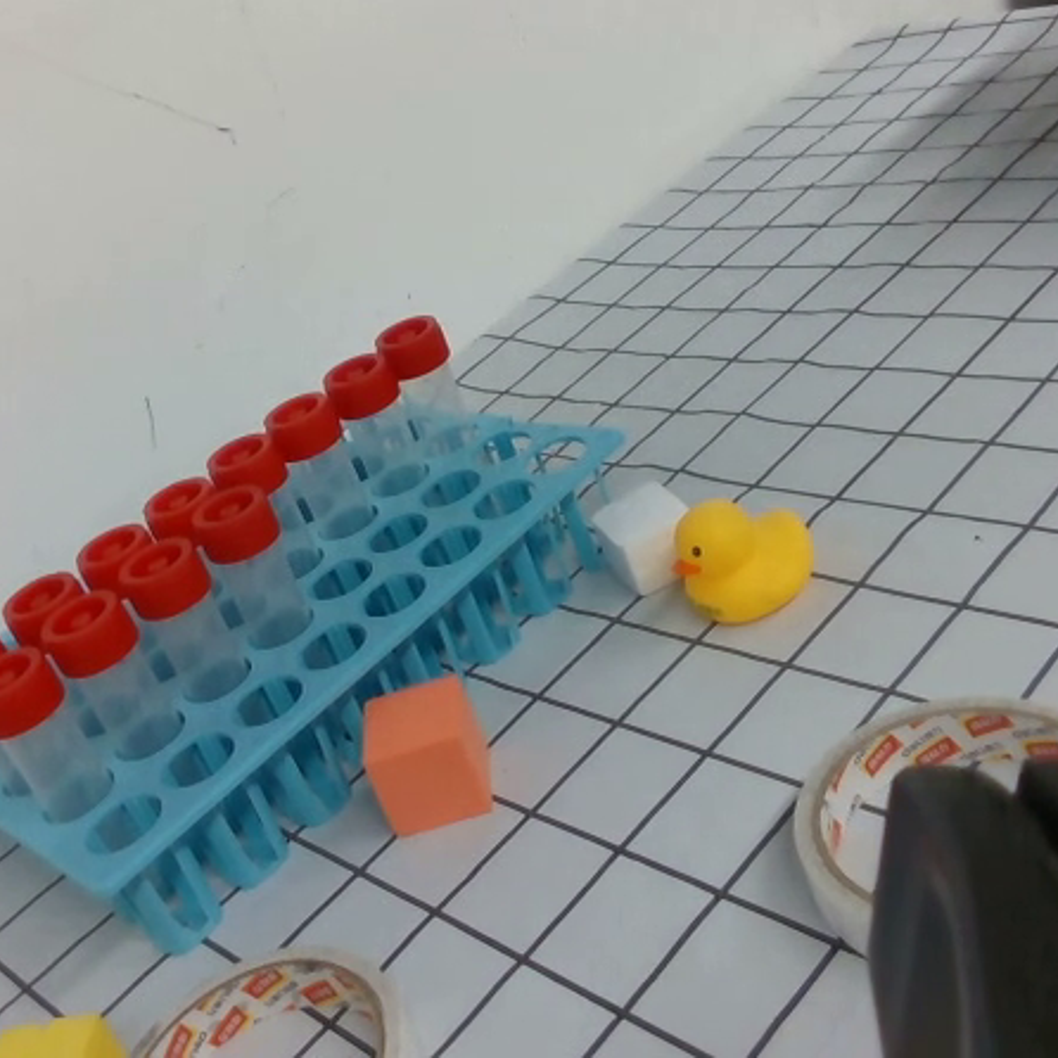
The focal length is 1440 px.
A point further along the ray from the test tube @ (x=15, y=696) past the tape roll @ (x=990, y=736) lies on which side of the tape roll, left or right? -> right
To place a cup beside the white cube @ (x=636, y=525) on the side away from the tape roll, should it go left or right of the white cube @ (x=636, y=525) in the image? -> left
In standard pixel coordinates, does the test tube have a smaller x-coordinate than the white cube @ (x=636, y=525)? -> yes
